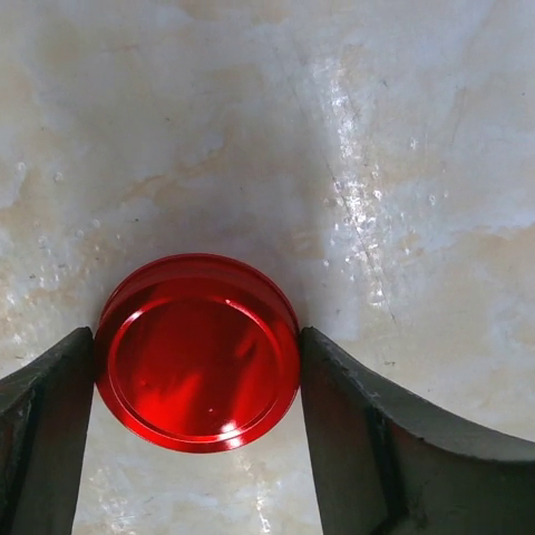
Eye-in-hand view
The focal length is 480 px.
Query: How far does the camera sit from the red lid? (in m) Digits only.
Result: 0.133
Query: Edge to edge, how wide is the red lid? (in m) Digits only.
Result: 0.057
